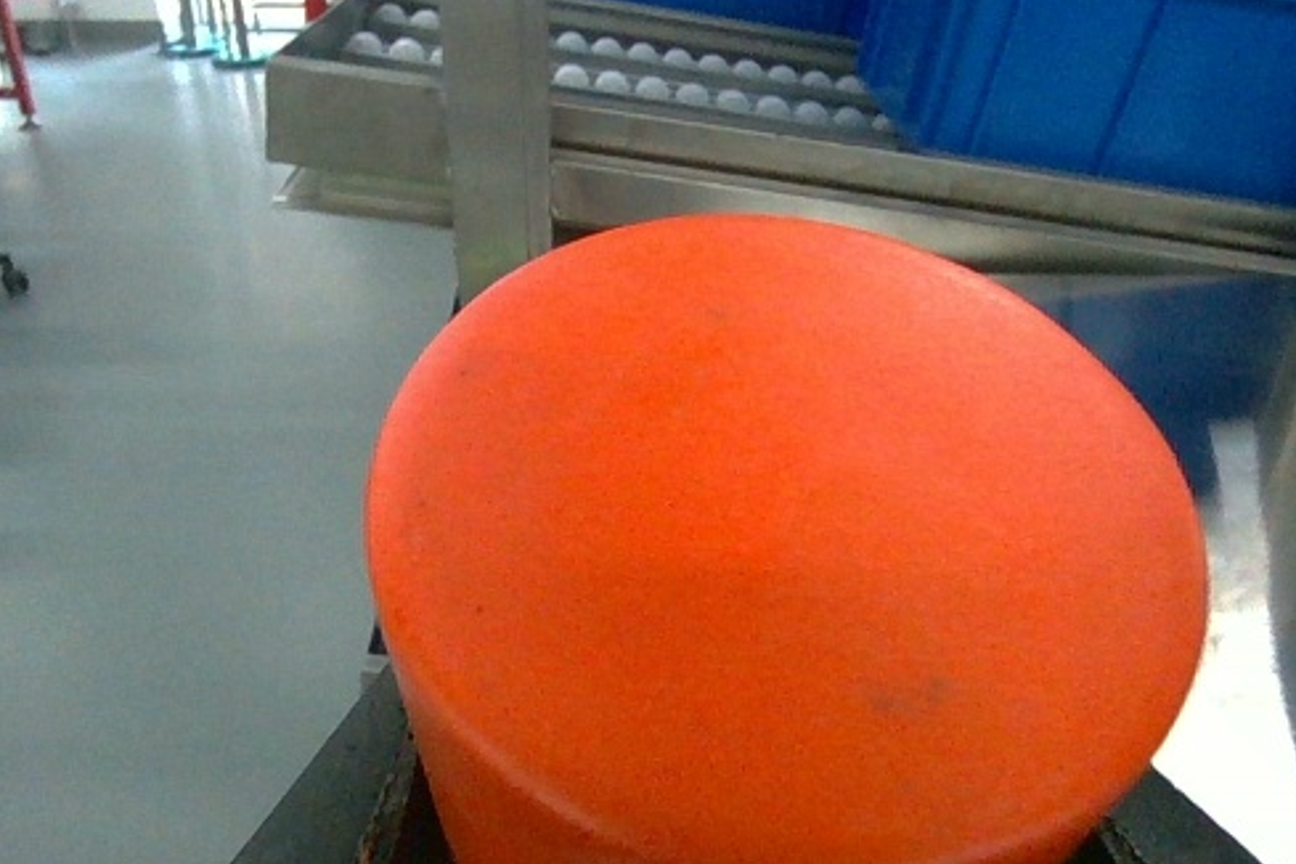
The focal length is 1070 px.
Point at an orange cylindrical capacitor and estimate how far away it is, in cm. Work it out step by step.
Pixel: (791, 571)
Opposite edges: (382, 630), (1204, 630)
Size in pixels = 1204 − 382 = 822 px
Real size ≈ 4.9 cm
Depth = focal length × real size / size in pixels = 1070 × 4.9 / 822 = 6.4 cm
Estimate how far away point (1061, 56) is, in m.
0.764
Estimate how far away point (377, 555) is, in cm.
6.3
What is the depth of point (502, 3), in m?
0.637
